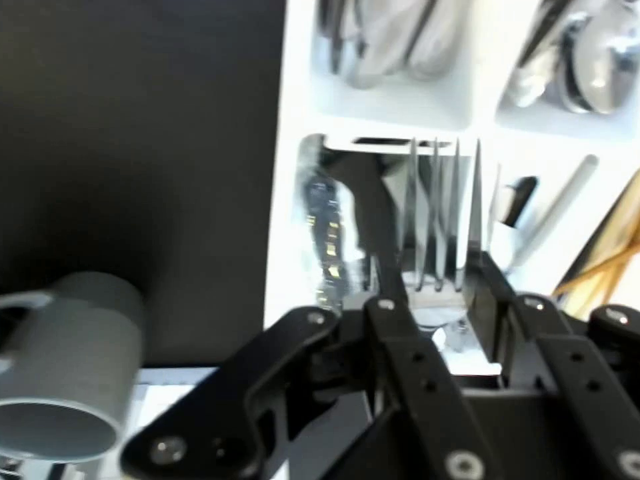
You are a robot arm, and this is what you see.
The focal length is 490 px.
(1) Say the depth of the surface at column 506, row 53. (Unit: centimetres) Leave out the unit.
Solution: 20.9
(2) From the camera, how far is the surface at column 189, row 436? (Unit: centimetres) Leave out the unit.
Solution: 8.5
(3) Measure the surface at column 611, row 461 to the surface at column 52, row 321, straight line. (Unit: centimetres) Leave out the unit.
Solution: 32.4
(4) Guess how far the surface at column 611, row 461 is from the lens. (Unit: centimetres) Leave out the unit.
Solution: 6.7
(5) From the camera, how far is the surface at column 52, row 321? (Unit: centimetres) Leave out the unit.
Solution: 31.5
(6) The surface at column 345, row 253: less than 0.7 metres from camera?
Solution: Yep.
